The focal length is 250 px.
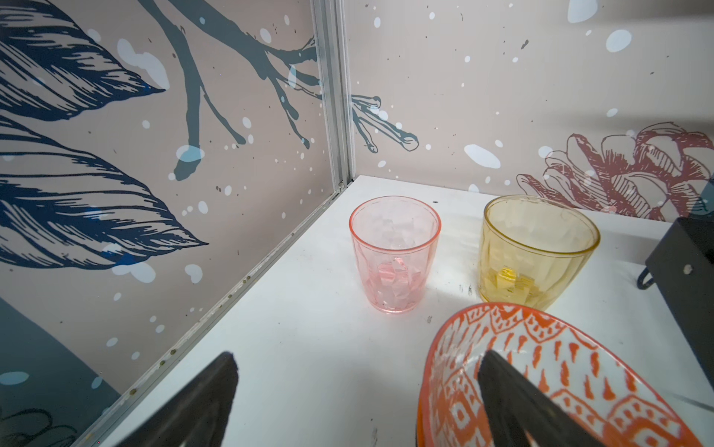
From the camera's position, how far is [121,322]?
24.7cm

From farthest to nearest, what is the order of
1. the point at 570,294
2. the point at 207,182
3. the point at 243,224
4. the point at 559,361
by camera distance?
the point at 243,224
the point at 207,182
the point at 570,294
the point at 559,361

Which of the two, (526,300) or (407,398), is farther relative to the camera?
(526,300)

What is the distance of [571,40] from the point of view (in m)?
0.33

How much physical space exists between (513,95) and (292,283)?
0.41 metres

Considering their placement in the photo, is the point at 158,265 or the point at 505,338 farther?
the point at 158,265

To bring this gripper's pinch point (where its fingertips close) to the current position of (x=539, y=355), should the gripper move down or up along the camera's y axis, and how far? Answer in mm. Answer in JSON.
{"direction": "down", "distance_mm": 22}

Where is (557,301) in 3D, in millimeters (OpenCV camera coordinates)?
(206, 79, 255)

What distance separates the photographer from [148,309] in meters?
0.27

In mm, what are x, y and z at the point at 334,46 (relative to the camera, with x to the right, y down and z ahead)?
(-35, -275, 430)

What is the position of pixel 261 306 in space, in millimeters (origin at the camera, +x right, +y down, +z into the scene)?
(-104, 91, 278)

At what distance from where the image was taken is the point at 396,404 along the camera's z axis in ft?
0.64

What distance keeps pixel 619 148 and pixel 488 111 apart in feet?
0.60

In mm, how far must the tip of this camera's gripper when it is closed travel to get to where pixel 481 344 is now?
90

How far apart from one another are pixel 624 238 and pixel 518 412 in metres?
0.39

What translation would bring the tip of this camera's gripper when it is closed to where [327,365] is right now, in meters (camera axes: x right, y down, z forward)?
(-0.024, 0.071, 0.128)

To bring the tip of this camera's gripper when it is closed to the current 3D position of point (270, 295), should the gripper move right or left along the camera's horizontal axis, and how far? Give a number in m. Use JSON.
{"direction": "left", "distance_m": 0.098}

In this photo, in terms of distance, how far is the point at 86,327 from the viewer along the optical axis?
0.732 ft

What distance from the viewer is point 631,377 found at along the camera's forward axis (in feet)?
0.40

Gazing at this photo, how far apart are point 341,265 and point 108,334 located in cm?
23.8

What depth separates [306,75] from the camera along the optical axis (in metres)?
0.43

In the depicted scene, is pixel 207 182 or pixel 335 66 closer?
pixel 207 182

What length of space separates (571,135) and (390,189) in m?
0.28

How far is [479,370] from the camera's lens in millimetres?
91

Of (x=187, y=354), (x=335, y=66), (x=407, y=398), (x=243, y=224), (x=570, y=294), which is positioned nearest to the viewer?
(x=407, y=398)

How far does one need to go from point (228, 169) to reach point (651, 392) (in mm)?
390

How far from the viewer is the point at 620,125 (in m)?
0.35
